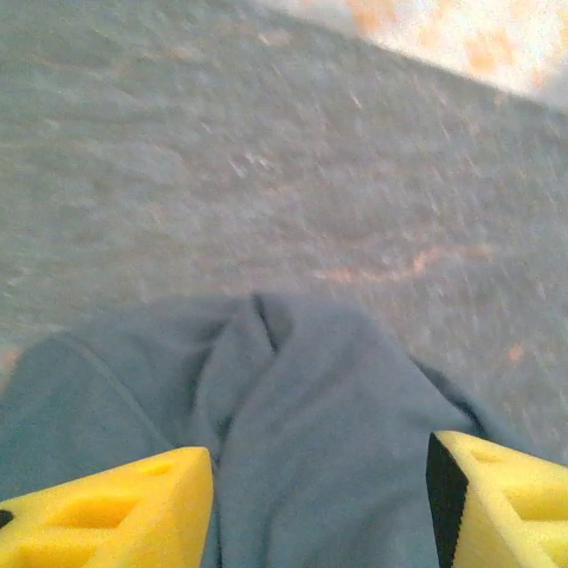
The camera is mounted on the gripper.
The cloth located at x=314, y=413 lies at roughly 311 millimetres from the camera.
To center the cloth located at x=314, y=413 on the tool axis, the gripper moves 3 millimetres left and 140 millimetres down.
